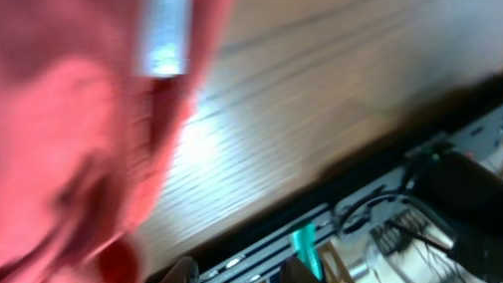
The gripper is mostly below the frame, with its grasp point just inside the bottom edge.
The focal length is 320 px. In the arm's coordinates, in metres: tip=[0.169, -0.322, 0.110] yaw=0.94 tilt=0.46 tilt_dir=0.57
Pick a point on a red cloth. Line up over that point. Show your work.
Red cloth: at (49, 129)
Spot straight below the gripper: (150, 105)
Gap right in the picture ≈ -0.046 m
Gap up in the picture ≈ 0.019 m (as if seen from straight overhead; perspective puts the point's pixel below the landing spot)
Picture right, in the arm's axes = (cos(yaw), sin(yaw)) = (cos(0.94), sin(0.94)) = (0.590, 0.808)
Picture up, in the arm's axes = (-sin(yaw), cos(yaw)) = (-0.808, 0.590)
Move = gap right * picture right + gap up * picture up = -0.046 * (0.590, 0.808) + 0.019 * (-0.808, 0.590) = (-0.042, -0.026) m
Goal = tip + move = (0.169, -0.322) + (-0.042, -0.026) = (0.127, -0.348) m
Distance to move = sqrt((-0.042)^2 + (-0.026)^2) = 0.049 m
Lined up before moving (within 0.02 m)? 0.049 >= 0.02, so no
